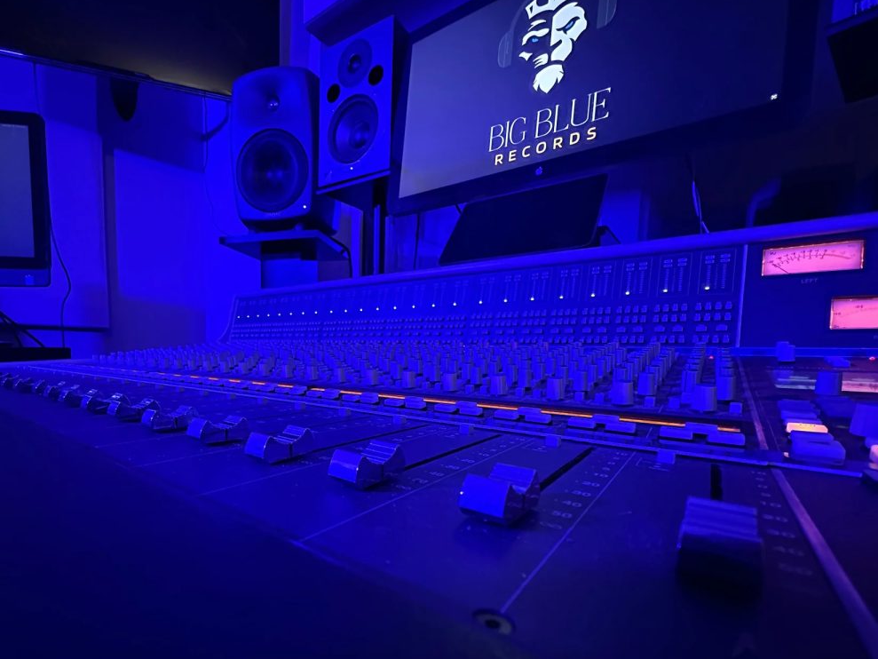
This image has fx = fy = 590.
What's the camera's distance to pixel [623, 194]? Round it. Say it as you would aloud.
one hundred six centimetres

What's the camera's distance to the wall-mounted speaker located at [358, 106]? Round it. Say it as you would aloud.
one hundred twenty-three centimetres

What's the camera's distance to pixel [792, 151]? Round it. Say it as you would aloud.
ninety-four centimetres

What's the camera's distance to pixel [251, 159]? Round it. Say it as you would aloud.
one hundred forty centimetres

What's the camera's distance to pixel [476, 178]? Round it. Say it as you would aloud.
one hundred five centimetres

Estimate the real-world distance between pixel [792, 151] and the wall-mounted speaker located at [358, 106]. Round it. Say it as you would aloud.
seventy-eight centimetres

